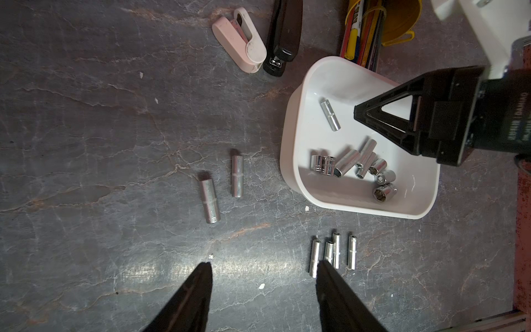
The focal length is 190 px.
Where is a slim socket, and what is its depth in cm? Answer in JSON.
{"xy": [209, 198], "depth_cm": 21.4}
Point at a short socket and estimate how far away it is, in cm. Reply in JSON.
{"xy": [384, 192], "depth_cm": 30.3}
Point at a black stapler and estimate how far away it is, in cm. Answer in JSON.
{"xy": [286, 20], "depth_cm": 22.0}
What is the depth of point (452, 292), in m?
0.39
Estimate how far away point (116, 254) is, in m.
0.20
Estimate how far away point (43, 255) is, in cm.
17.6
